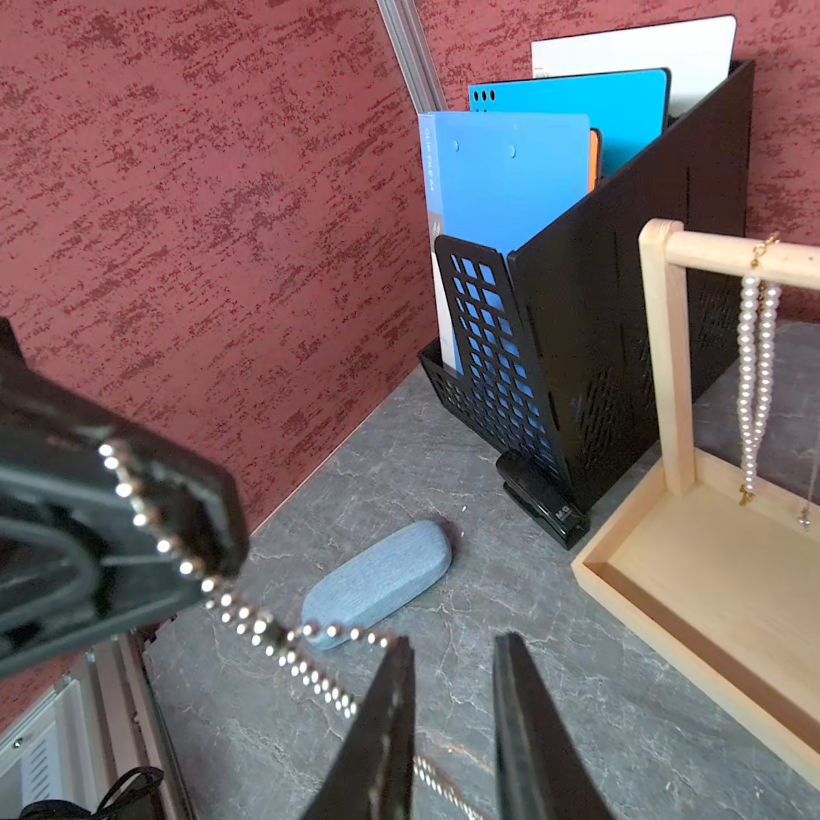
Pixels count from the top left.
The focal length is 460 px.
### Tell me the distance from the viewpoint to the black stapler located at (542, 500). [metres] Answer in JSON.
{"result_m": 0.430}

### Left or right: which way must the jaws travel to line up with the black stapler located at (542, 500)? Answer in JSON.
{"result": "right"}

